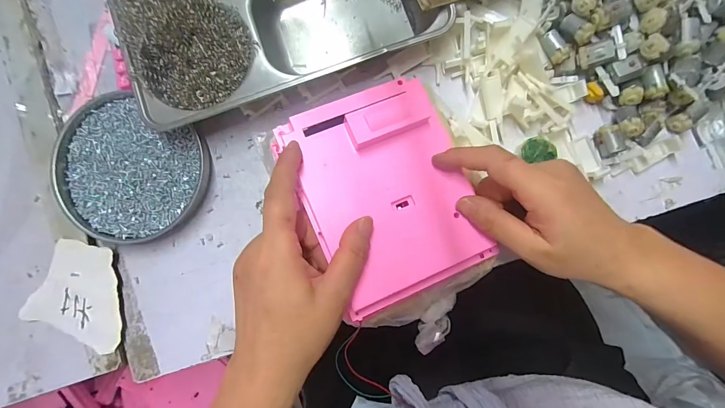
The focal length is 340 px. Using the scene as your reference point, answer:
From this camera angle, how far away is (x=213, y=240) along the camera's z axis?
12.84 inches

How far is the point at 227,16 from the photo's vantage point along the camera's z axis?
0.289 meters

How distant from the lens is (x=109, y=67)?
1.105 feet

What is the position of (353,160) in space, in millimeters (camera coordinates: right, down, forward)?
(-7, -33, 255)

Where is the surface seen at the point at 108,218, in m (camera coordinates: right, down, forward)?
(-0.235, 0.014, 0.313)

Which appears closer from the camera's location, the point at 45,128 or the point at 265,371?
the point at 265,371

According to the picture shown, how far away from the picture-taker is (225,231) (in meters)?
0.329

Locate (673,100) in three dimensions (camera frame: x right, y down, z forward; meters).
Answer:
(0.277, -0.092, 0.300)

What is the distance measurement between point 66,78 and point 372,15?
1.004 ft

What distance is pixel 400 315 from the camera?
286 millimetres

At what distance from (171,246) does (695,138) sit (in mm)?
504

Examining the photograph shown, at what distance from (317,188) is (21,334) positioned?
1.061 feet

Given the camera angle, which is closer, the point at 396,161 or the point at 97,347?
the point at 396,161

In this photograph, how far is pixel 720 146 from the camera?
31.1cm

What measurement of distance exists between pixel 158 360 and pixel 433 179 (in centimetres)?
30.4

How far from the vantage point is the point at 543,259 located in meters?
0.227

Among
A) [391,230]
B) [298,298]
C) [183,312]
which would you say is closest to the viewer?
[298,298]

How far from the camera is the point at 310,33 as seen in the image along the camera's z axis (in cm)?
32.7

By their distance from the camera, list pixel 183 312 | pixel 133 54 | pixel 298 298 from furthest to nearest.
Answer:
pixel 183 312 → pixel 133 54 → pixel 298 298

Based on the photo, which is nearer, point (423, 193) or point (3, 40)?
point (423, 193)

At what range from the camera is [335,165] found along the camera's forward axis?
0.253m

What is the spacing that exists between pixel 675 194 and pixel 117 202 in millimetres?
519

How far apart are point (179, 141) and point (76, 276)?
15.9 centimetres
